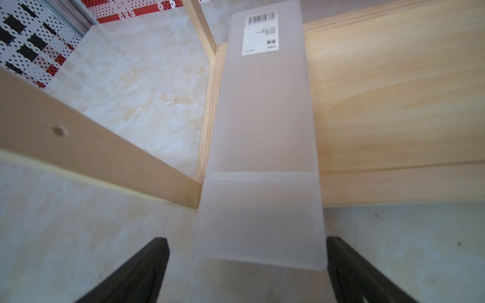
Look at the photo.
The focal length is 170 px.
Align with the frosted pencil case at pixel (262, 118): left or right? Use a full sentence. The lateral correction needed for the frosted pencil case at pixel (262, 118) is to the right.
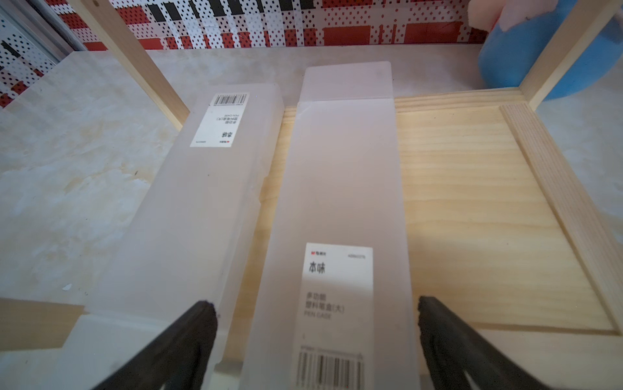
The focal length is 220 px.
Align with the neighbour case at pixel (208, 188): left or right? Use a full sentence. The lateral correction needed for the neighbour case at pixel (208, 188) is to the left.
